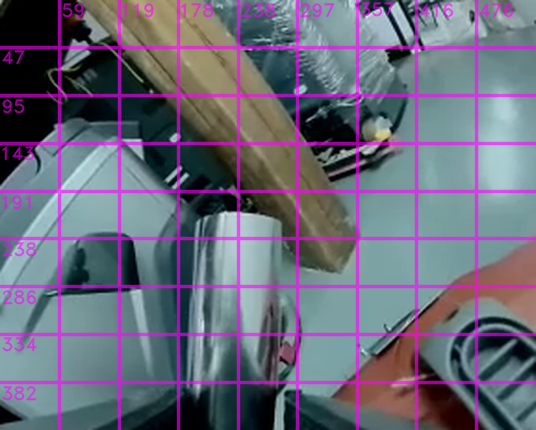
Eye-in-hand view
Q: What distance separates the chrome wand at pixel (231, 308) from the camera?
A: 97 millimeters
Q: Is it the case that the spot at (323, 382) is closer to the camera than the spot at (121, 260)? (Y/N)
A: N
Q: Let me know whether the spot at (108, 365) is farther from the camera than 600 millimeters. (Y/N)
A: N
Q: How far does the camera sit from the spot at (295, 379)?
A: 593 millimeters
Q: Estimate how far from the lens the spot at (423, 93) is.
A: 1400 millimeters
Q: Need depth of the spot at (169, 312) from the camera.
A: 441 millimeters
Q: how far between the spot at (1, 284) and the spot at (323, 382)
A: 639 millimeters
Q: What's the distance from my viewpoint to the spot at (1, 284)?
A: 293 millimeters
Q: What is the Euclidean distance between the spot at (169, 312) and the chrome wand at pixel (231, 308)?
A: 400 millimeters
